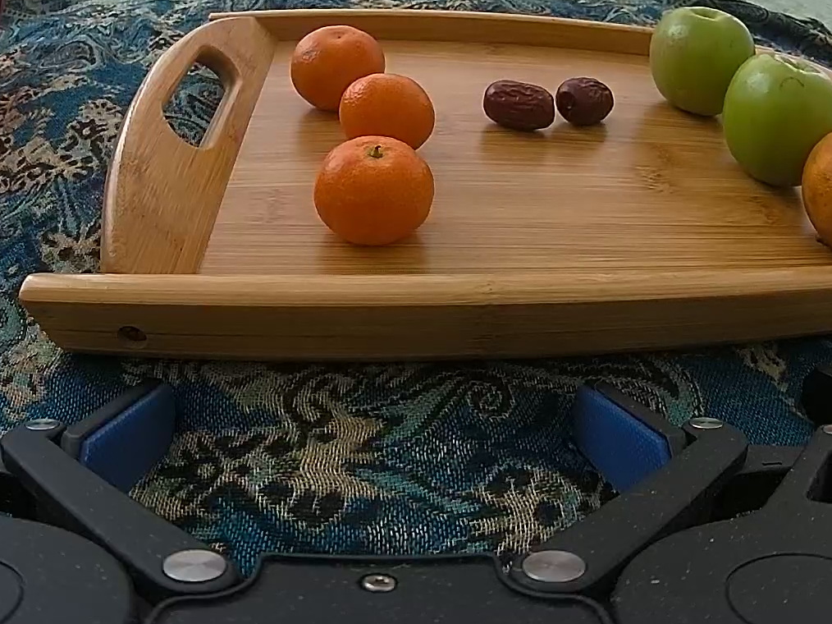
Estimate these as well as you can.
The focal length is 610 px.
Q1. On a centred gripper, which side is a bumper pad against the green apple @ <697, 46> least needed, right or left?
A1. left

Q2. Of two statements, 'the green apple is left of the centre' and 'the green apple is right of the centre', which is false, the first or the second?
A2. the first

Q3. If the picture loses rows of pixels from its top, does the green apple outlast the large orange @ <373, 191>?
A3. no

